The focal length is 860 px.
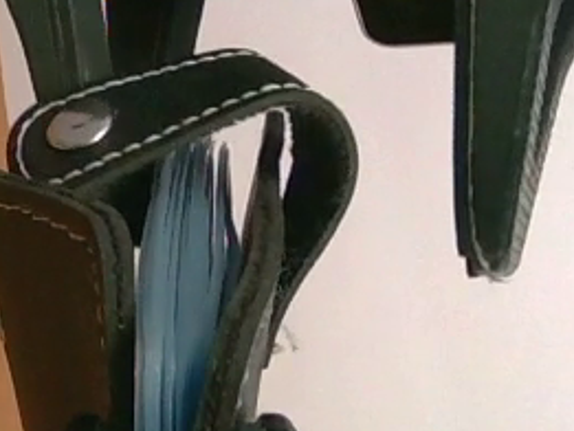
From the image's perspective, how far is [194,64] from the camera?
0.11 meters

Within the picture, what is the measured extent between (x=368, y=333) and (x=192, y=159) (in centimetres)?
49.9

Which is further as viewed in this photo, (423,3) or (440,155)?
(440,155)

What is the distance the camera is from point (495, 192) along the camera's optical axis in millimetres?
103

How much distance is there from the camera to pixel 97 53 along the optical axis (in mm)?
123

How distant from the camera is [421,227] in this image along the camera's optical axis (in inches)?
23.54

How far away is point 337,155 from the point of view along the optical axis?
0.12m

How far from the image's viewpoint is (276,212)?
0.11 meters

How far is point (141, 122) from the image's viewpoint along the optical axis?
0.10m

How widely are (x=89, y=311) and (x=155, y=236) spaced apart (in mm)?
12

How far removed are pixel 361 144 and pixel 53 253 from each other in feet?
1.75

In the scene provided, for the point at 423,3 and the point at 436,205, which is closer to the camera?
the point at 423,3

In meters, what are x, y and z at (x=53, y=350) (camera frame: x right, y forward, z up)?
(-0.026, 0.093, -0.015)

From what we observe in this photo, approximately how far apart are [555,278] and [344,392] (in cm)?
15.4

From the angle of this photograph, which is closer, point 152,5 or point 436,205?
point 152,5

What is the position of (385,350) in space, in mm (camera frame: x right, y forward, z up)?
(63, 588, -88)

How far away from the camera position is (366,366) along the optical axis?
0.59 metres

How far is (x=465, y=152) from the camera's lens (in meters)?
0.10

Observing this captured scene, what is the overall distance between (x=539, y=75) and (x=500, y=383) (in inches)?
19.56

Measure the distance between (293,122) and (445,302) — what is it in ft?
1.60

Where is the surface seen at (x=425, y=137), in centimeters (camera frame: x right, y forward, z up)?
(9.4, 60.8, 5.4)
